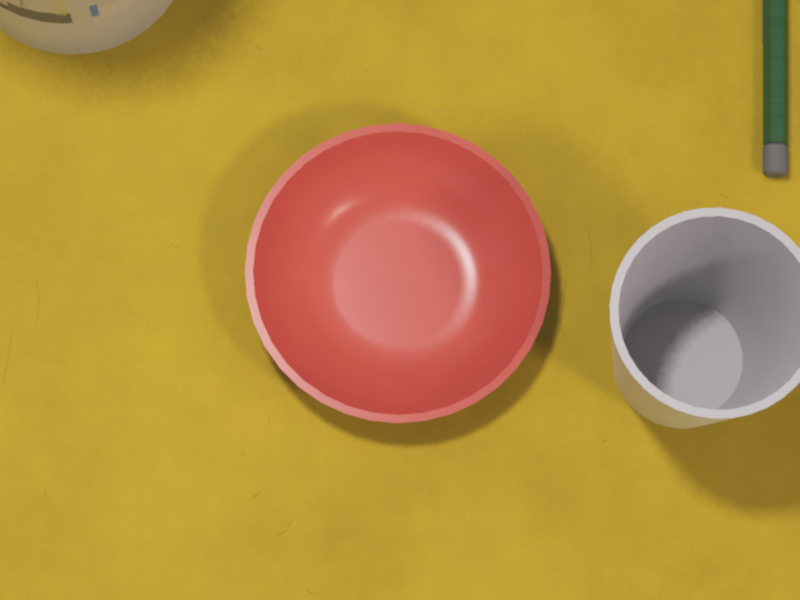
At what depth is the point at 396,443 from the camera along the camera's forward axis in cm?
101.6

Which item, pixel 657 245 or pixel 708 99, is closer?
pixel 657 245

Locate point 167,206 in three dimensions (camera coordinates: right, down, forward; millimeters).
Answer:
(-87, -35, 1031)

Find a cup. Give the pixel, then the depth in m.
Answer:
[706, 318], 1.025 m

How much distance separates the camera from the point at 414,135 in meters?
1.015

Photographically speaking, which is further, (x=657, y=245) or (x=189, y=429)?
(x=189, y=429)

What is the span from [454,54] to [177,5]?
0.352 feet

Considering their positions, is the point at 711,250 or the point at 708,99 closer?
the point at 711,250

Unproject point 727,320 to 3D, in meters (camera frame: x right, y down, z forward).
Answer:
(0.122, 0.008, 1.025)

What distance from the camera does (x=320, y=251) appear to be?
1.025 m

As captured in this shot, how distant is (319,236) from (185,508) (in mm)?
113

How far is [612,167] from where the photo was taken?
1.039m

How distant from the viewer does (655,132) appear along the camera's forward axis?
1043 mm

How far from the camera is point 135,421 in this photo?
3.330ft

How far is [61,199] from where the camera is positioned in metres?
1.031

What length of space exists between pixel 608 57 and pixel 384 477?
183 millimetres

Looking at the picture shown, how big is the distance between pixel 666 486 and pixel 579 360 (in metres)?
0.057

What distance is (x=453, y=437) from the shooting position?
1017 millimetres
